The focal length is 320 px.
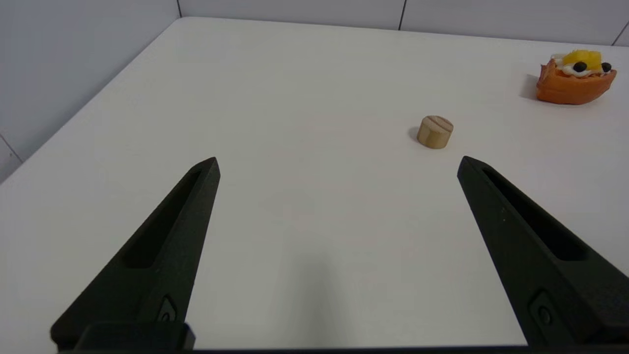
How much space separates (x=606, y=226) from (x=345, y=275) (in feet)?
0.751

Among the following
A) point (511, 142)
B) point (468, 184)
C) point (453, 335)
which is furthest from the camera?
point (511, 142)

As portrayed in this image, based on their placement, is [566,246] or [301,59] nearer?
[566,246]

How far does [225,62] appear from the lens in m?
0.442

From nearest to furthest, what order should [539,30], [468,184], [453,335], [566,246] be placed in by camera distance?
[566,246] < [468,184] < [453,335] < [539,30]

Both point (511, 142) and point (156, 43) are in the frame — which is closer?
point (511, 142)

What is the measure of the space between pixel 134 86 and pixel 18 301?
0.273 m

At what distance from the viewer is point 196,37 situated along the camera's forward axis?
504 millimetres

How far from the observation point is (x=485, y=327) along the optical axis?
0.645ft

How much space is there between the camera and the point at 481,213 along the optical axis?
10.6cm

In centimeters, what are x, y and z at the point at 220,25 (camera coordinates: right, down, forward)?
(-17.0, -27.0, 54.6)

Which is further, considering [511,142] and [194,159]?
[511,142]

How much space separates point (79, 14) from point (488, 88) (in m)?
0.502

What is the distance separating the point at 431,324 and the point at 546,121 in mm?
317

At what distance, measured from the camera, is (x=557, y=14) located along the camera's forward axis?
556mm

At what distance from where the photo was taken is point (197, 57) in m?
0.450

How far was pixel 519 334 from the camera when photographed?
195 mm

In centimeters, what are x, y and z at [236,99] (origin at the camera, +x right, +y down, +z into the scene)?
(-9.8, -9.7, 37.4)

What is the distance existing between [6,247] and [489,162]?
15.89 inches

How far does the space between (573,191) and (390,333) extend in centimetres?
23.2

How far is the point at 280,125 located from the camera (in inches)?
13.40

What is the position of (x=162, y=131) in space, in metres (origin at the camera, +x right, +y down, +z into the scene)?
(-0.160, -0.052, 0.323)

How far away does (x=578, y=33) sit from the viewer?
0.577 meters
